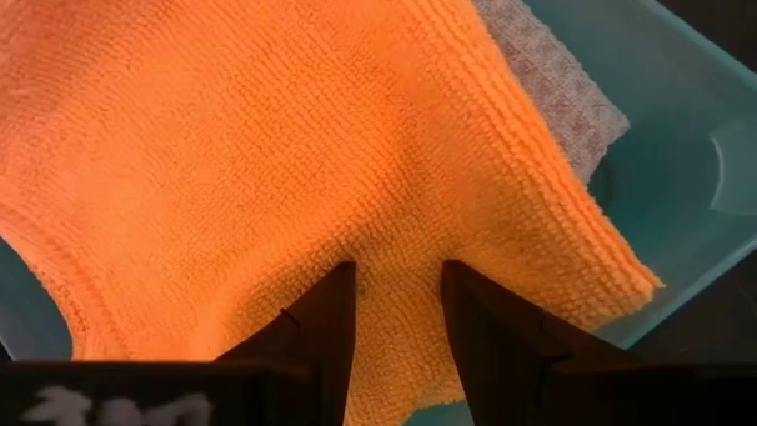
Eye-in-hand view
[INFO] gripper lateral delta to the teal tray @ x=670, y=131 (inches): 4 right
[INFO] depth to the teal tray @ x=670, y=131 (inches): 5
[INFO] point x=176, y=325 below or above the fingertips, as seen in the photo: below
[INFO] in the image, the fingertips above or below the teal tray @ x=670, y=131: below
